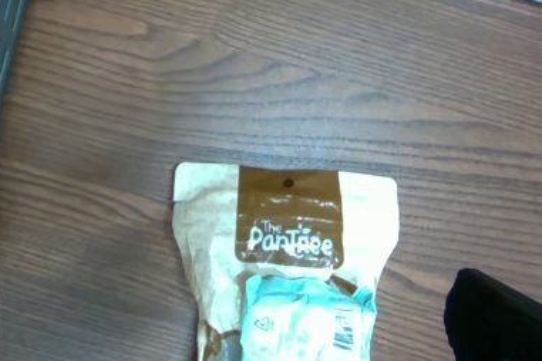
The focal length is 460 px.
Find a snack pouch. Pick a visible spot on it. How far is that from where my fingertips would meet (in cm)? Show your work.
Where the fingertips would meet: pixel (205, 292), depth ≈ 9.5 cm
Snack pouch: pixel (286, 233), depth ≈ 29.6 cm
Forward = object depth − fingertip depth = 29.6 − 9.5 = 20.1 cm
Right of the fingertips ≈ 5.0 cm
Down from the fingertips ≈ 3.3 cm
Straight-line distance = √(forward² + right² + down²) = √(20.1² + 5.0² + 3.3²) = 21.0 cm
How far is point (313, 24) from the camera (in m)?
0.35
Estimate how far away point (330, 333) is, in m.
0.27
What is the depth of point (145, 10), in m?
0.34
